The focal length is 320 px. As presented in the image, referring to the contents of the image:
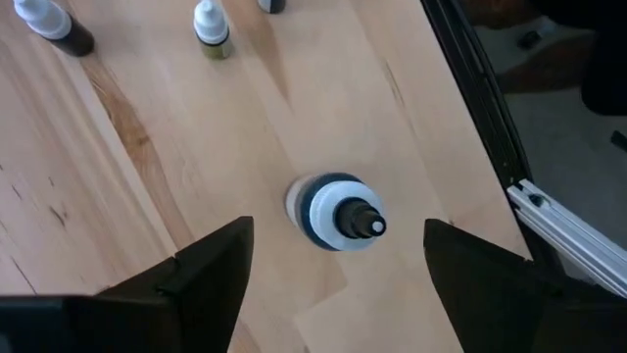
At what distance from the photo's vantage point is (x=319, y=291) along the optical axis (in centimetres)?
21.3

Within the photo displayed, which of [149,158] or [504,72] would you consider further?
[504,72]

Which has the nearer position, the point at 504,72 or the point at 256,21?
the point at 256,21

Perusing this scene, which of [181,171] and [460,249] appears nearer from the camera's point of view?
[460,249]

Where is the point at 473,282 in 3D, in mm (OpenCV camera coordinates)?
(40, 26, 80)

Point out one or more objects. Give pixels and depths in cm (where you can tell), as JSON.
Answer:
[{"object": "black frame rail", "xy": [491, 127], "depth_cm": 23.0}, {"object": "bigger food coloring bottle", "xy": [341, 212]}]

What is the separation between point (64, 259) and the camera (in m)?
0.186

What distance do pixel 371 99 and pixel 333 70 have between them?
0.033 meters

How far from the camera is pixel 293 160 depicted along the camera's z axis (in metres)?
0.210

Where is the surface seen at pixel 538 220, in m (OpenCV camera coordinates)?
(0.163, 0.030, 0.230)

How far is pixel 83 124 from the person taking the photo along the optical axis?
0.188 metres

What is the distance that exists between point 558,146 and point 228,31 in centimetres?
32.3

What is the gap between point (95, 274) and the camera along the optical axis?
18.9 cm

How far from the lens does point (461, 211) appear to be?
230 millimetres

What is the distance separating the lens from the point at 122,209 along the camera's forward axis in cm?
19.2

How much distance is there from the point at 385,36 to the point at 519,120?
140 mm

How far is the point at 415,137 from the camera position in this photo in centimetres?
22.4

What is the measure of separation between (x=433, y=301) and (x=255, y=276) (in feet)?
0.418
